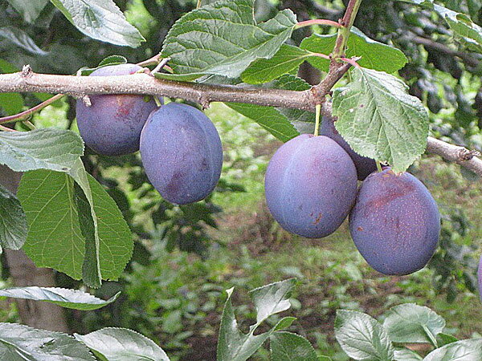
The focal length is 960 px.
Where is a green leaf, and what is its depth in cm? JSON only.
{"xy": [102, 231], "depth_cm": 45.1}
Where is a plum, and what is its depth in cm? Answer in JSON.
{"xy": [395, 223], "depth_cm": 38.4}
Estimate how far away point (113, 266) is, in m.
0.458
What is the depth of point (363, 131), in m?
0.353
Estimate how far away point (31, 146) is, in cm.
37.2
